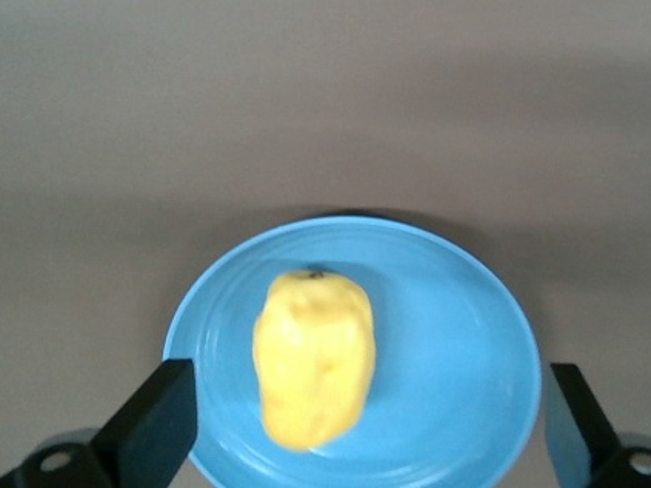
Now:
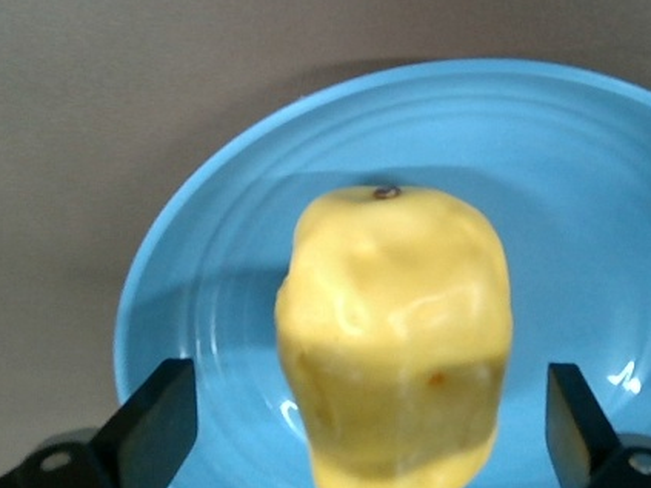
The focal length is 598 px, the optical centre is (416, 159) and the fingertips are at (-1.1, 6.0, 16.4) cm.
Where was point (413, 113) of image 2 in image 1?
[336, 234]
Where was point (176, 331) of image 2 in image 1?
[196, 338]
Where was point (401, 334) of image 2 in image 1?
[313, 344]
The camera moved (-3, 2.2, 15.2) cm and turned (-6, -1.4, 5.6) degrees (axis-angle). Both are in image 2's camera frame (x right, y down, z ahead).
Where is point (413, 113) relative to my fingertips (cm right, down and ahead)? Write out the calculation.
Same point in image 1: (336, 234)
Lens distortion: small
Without the rotation = (336, 234) rotated by (6, 1.4, -5.6) degrees = (356, 178)
Parallax in y = 178 - 113 = 65 px
Pixels from centre = 178 - 159 = 19 px
Depth = (focal length · move down - pixels from centre · move ahead) / parallax = (598 · 2.2 - 19 · 15.2) / 65 = (1315.6 - 288.8) / 65 = 1026.8 / 65 = 15.8 cm
Right of the camera = (x - centre x) · depth / focal length = (413 - 416) · 15.8 / 598 = -0.1 cm
Down from the camera = (y - centre y) · depth / focal length = (113 - 159) · 15.8 / 598 = -1.2 cm
From the fingertips = (right, down, depth) - fingertips = (-0.1, -1.2, 15.8) - (-1.1, 6.0, 16.4) = (1.0, -7.2, -0.6) cm
Is that point where the fingertips would close? no
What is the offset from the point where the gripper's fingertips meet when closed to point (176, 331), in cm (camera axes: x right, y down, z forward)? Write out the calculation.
Same point in image 1: (196, 338)
Lens distortion: small
Without the rotation = (196, 338) rotated by (6, 1.4, -5.6) degrees = (233, 290)
Parallax in x = 233 - 176 = 57 px
Pixels from centre = 233 - 416 = -183 px
Depth = (focal length · move right - pixels from centre · move ahead) / parallax = (598 · (-3) - (-183) · 15.2) / 57 = (-1794 - (-2781.6)) / 57 = 987.6 / 57 = 17.3 cm
Right of the camera = (x - centre x) · depth / focal length = (176 - 416) · 17.3 / 598 = -6.9 cm
Down from the camera = (y - centre y) · depth / focal length = (331 - 159) · 17.3 / 598 = 5.0 cm
From the fingertips = (right, down, depth) - fingertips = (-6.9, 5.0, 17.3) - (-1.1, 6.0, 16.4) = (-5.8, -1.0, 0.9) cm
Is that point where the fingertips would close? no
